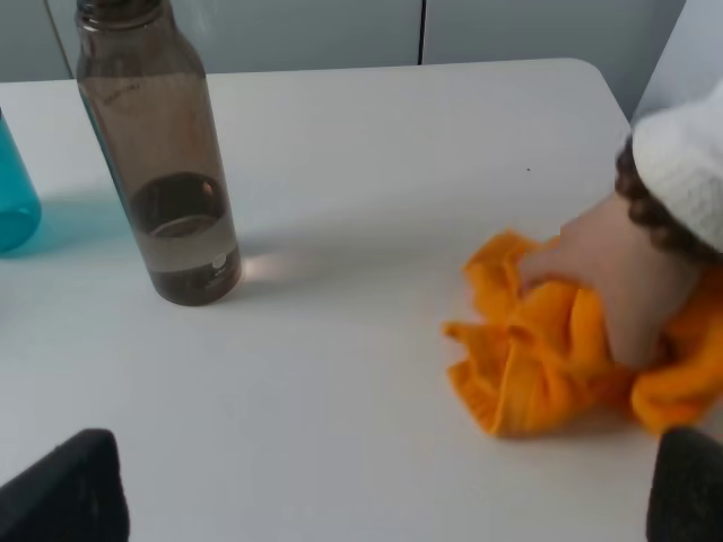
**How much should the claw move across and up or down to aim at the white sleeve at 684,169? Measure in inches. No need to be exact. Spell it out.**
five inches right / zero inches up

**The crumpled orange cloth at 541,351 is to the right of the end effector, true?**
yes

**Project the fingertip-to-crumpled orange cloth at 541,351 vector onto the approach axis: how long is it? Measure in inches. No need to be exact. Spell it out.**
nine inches

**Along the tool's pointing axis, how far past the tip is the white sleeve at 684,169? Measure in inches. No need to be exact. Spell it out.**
seven inches

